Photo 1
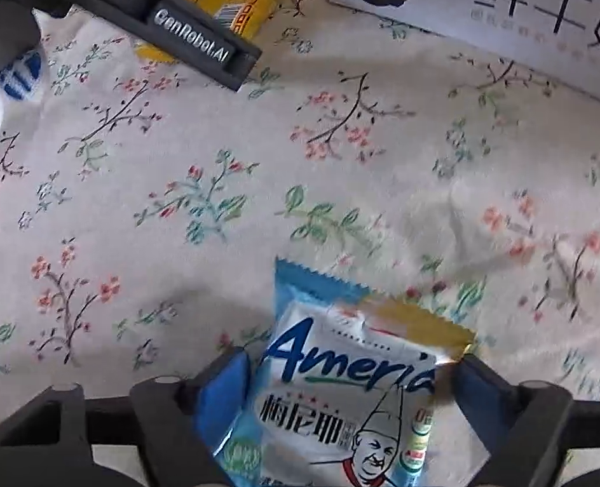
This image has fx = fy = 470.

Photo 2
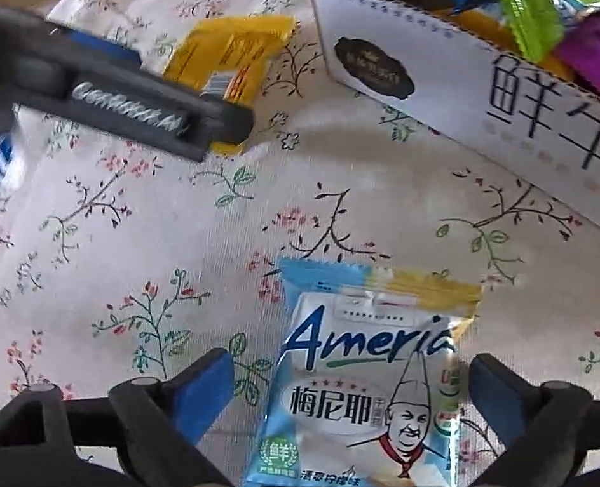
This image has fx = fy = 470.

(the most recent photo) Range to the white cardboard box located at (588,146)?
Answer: 13.4 cm
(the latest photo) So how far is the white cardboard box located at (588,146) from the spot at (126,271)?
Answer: 19.2 cm
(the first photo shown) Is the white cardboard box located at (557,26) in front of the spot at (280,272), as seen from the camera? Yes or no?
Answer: no
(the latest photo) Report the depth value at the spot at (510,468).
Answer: 6.0 cm
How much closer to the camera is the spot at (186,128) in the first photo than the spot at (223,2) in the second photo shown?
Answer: 6.5 cm
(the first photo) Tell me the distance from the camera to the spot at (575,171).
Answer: 18.1 cm
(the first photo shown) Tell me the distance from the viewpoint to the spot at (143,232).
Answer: 19.7 cm
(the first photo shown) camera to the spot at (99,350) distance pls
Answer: 17.7 cm
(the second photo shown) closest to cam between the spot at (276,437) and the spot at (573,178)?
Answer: the spot at (276,437)
